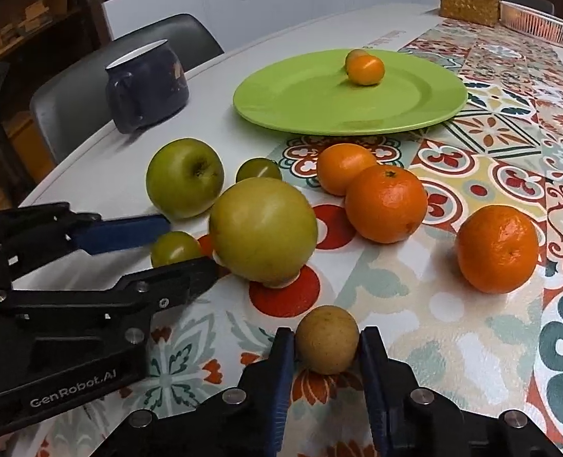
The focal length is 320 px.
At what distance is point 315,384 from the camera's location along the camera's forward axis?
116 millimetres

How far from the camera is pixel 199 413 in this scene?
0.070 m

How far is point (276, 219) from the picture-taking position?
0.421 feet

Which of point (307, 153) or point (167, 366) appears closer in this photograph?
point (167, 366)

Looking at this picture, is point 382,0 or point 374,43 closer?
point 374,43

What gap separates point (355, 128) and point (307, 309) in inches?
5.09

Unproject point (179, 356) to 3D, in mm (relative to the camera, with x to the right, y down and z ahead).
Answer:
(-50, 59, 137)

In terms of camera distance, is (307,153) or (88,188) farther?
(88,188)

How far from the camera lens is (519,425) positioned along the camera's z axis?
0.167 feet

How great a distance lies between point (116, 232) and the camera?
15.5 cm

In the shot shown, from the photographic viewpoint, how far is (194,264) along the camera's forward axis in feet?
0.489

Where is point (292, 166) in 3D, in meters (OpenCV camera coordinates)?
(0.007, -0.043, 0.218)

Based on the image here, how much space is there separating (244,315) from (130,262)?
0.301 feet

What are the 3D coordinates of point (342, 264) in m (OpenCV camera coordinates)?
(0.030, 0.018, 0.155)

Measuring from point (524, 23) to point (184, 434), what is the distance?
100.4 centimetres

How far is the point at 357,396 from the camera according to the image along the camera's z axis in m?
0.110

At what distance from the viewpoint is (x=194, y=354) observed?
13.6 cm

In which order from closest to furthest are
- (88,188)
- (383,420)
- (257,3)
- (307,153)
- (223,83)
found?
(383,420) < (307,153) < (88,188) < (223,83) < (257,3)

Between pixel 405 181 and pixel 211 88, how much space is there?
0.326 meters

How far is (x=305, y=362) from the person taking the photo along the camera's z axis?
0.372ft

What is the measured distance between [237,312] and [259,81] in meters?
0.254

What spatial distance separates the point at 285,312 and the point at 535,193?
0.181 m

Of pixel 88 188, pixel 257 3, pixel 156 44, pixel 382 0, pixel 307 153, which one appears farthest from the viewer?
pixel 382 0
